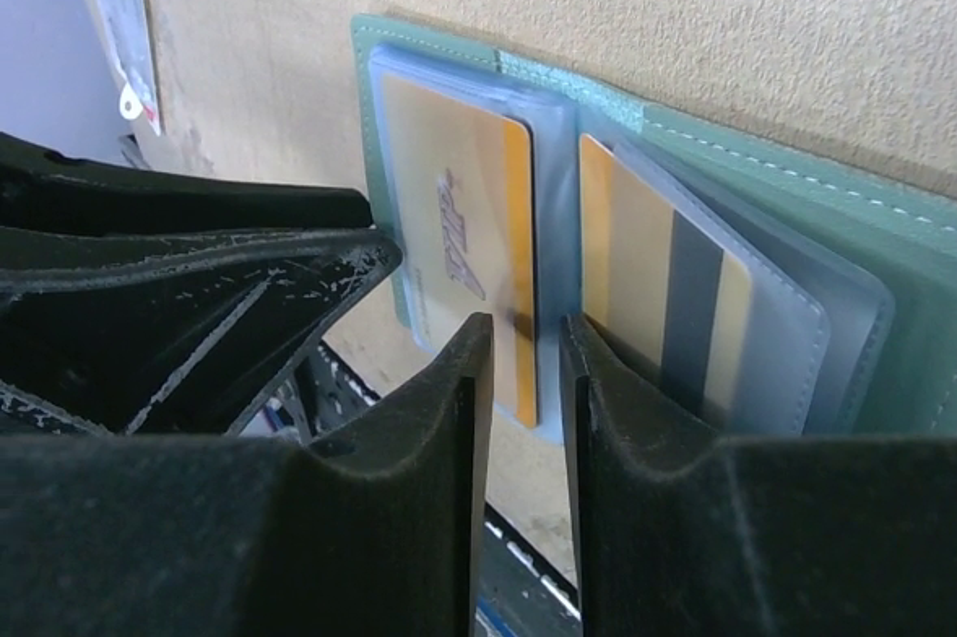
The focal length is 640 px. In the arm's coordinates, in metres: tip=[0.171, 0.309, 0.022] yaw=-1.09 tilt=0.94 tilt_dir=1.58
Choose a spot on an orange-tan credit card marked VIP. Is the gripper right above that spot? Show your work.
Orange-tan credit card marked VIP: pixel (463, 225)
Where the gripper would land: (536, 319)
Offset right in the picture ~ -0.026 m
Offset up in the picture ~ 0.016 m
Picture right, in the arm's axes = (cos(yaw), sin(yaw)) = (cos(-1.09), sin(-1.09)) = (0.462, -0.887)
Picture up, in the arm's axes = (-sin(yaw), cos(yaw)) = (0.887, 0.462)
Move = offset right * picture right + offset up * picture up = -0.026 * (0.462, -0.887) + 0.016 * (0.887, 0.462) = (0.002, 0.030) m
Target = tip + move = (0.171, 0.309) + (0.002, 0.030) = (0.173, 0.339) m
Distance to move = sqrt(0.002**2 + 0.030**2) = 0.030 m
Lined up (within 0.02 m)? 0.030 >= 0.02, so no
